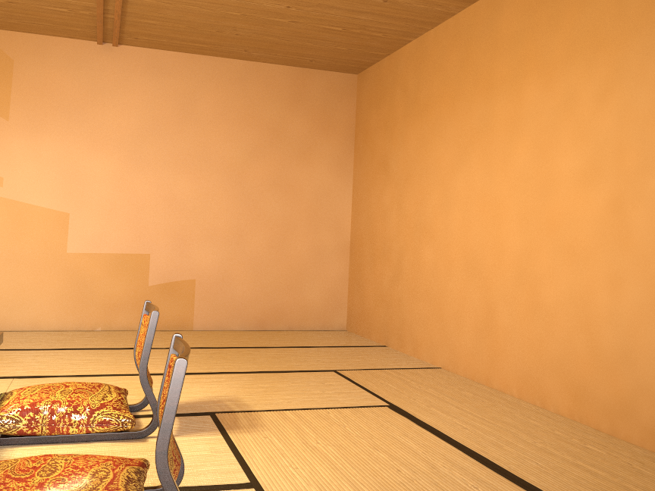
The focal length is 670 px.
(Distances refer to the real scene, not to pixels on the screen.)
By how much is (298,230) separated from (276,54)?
5.30 ft

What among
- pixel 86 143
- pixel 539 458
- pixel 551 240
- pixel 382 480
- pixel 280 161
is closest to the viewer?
pixel 382 480

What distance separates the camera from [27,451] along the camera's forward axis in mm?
2570

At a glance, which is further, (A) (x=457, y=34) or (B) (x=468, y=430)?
(A) (x=457, y=34)

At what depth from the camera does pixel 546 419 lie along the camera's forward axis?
3.44 meters

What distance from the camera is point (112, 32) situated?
556cm

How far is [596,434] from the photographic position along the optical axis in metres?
3.19

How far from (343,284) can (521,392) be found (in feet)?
9.61

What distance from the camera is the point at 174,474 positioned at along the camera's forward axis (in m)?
1.82

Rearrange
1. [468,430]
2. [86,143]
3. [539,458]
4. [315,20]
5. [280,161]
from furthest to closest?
[280,161], [86,143], [315,20], [468,430], [539,458]

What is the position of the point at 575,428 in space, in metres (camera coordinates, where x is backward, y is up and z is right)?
(-3.29, -0.90, 1.22)

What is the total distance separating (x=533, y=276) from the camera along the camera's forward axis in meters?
3.83

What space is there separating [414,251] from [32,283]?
127 inches

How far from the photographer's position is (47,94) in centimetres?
571

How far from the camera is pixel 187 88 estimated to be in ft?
20.0

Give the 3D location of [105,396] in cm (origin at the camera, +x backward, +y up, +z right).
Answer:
(-289, -66, -97)

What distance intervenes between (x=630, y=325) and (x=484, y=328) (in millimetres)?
1239

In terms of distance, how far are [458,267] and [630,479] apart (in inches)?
86.5

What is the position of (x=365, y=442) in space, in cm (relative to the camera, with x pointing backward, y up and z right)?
(-289, -86, 17)

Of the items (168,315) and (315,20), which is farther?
(168,315)

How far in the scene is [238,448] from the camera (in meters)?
2.72

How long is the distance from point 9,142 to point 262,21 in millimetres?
2370

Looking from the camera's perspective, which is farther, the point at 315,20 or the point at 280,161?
the point at 280,161
